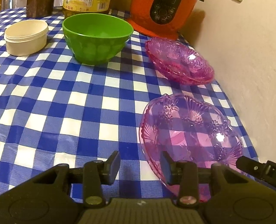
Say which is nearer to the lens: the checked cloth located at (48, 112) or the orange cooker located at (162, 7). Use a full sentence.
Between the checked cloth located at (48, 112) and the orange cooker located at (162, 7), the one that comes first in depth is the checked cloth.

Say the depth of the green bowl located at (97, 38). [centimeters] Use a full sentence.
The green bowl located at (97, 38) lies at roughly 24.5 centimeters from the camera.

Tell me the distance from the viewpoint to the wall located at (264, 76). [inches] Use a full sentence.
From the viewpoint of this photo, the wall located at (264, 76) is 11.2 inches away.

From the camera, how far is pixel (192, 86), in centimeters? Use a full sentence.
The distance between the lens and pixel (192, 86) is 36.7 centimeters.

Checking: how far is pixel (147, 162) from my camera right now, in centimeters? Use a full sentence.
The estimated depth of pixel (147, 162) from the camera is 19.3 centimeters.

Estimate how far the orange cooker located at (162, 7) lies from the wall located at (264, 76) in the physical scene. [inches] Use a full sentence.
Measured point to point, the wall located at (264, 76) and the orange cooker located at (162, 7) are 13.4 inches apart.

